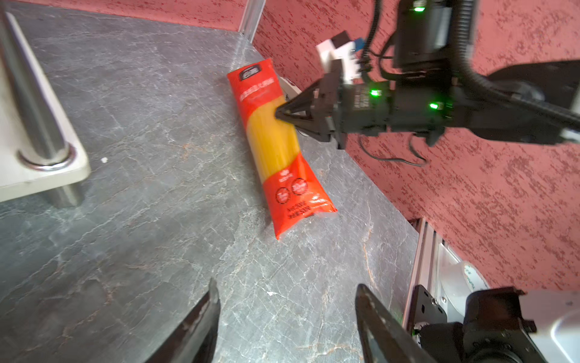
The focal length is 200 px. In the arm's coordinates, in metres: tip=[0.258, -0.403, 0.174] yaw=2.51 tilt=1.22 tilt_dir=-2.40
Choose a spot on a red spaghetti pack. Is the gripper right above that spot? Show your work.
Red spaghetti pack: pixel (275, 150)
Going straight down, the gripper lands at: (207, 335)
Error right in the image: about 0.034 m
Error up in the image: about 0.207 m
Image right, in the arm's axes = (cos(yaw), sin(yaw)) = (cos(2.51), sin(2.51)) = (-0.807, 0.590)
Image up, in the arm's axes = (-sin(yaw), cos(yaw)) = (-0.590, -0.807)
Move = error right * image right + error up * image up = 0.034 * (-0.807, 0.590) + 0.207 * (-0.590, -0.807) = (-0.150, -0.147) m
Target = tip + move = (0.258, -0.403) + (-0.150, -0.147) = (0.108, -0.550) m
Length of the move = sqrt((-0.150)^2 + (-0.147)^2) = 0.210 m
Lined up (within 0.02 m)? 0.210 >= 0.02, so no
